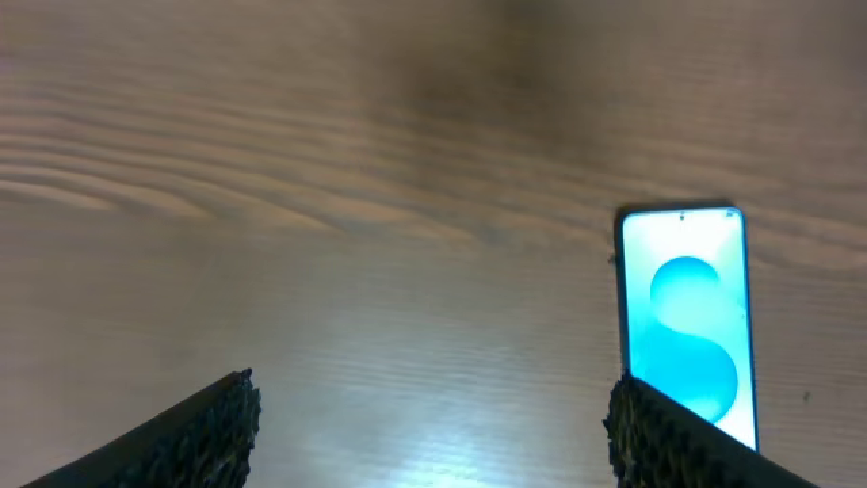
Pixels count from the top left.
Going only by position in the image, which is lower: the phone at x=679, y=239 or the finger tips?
the finger tips
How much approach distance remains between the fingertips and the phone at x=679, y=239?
0.163 meters
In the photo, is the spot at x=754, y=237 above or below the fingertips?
above
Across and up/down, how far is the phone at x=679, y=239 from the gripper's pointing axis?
0.143 meters to the right, 0.039 meters down
